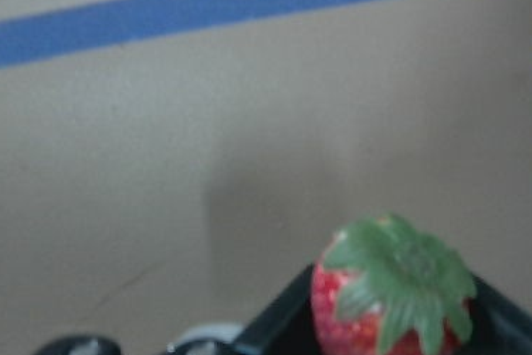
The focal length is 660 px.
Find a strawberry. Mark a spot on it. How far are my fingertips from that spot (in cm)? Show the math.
Where the fingertips would meet: pixel (384, 296), depth ≈ 15.9 cm
Strawberry: pixel (392, 293), depth ≈ 12.3 cm
Forward = object depth − fingertip depth = 12.3 − 15.9 = -3.6 cm
Right of the fingertips ≈ -0.1 cm
Down from the fingertips ≈ -1.0 cm
Distance = √(forward² + right² + down²) = √((-3.6)² + (-0.1)² + (-1.0)²) = 3.7 cm
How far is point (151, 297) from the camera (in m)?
0.166
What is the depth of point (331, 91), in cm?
15.6
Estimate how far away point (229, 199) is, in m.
0.161
